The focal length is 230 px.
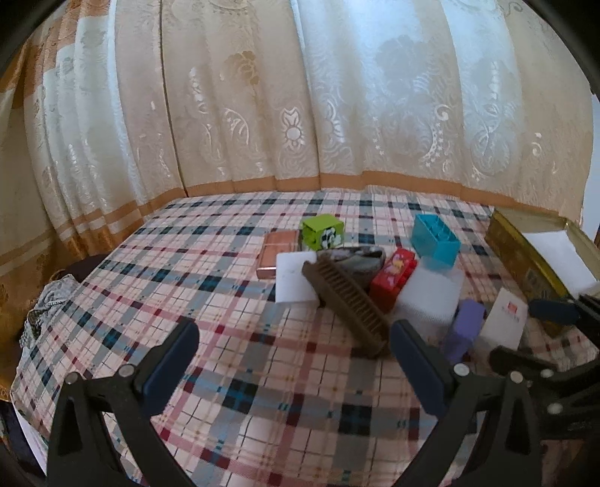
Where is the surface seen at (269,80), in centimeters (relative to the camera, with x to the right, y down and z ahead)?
(-4.0, -29.3, 29.9)

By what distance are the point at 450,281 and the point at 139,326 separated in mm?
310

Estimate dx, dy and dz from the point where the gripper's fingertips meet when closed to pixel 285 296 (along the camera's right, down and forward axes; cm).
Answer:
(-0.7, -0.1, 5.7)

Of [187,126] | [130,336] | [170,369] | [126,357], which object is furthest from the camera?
[187,126]

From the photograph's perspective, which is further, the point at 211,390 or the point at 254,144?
the point at 254,144

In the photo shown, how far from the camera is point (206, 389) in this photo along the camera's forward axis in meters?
0.14

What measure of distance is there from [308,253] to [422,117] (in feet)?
1.04

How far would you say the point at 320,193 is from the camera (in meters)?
0.42

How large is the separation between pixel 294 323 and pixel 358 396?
8.3 centimetres

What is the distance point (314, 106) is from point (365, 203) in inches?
7.23

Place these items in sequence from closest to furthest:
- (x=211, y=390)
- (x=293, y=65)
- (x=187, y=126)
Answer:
(x=211, y=390) → (x=293, y=65) → (x=187, y=126)

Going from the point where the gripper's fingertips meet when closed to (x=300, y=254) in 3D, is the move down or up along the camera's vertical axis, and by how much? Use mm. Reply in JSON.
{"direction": "up", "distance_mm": 36}

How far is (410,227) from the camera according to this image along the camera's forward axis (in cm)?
29.3

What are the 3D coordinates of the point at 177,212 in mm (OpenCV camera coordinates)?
(-242, -91, 427)

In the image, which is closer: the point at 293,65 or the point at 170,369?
the point at 170,369

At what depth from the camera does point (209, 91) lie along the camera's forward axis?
1.084 feet

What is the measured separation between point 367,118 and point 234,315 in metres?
0.38

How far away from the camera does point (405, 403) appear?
0.12 m

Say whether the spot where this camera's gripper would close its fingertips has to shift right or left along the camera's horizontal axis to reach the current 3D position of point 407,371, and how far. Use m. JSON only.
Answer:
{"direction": "right", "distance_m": 0.048}

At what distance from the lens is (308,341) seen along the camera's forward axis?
0.17 m

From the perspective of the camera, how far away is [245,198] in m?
0.43

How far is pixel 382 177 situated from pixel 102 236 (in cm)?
87.1

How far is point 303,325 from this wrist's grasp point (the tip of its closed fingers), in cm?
6.1

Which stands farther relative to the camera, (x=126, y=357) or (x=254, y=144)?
(x=254, y=144)

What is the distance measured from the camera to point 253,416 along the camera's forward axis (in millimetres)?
125

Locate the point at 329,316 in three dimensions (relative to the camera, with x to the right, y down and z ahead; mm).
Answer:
(31, 52, 191)

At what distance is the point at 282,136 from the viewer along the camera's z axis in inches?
14.52
